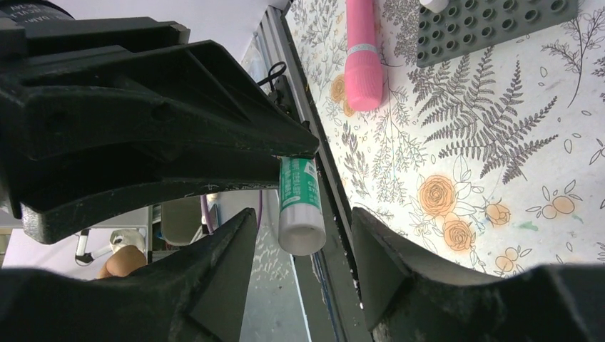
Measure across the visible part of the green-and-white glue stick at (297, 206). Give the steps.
Physical span ≈ 1.7 cm
Endpoints: (280, 206), (320, 206)
Apparent span = 320 - 280 = 40 px
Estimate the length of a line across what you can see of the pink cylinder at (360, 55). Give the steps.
Physical span ≈ 3.5 cm
Endpoints: (347, 55), (378, 55)
Apparent span = 378 - 347 = 31 px
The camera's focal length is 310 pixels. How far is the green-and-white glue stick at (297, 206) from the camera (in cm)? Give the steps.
Depth = focal length × physical span / apparent span = 310 × 1.7 / 40 = 13.2 cm
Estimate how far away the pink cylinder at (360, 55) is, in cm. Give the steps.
Depth = focal length × physical span / apparent span = 310 × 3.5 / 31 = 35.0 cm
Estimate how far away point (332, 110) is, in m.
0.446
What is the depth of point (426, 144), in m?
0.310
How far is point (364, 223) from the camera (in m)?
0.115
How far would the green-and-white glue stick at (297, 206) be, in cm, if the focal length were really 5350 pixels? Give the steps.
Depth = focal length × physical span / apparent span = 5350 × 1.7 / 40 = 227.4 cm
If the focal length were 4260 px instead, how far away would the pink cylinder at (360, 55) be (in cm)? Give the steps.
Depth = focal length × physical span / apparent span = 4260 × 3.5 / 31 = 481.0 cm
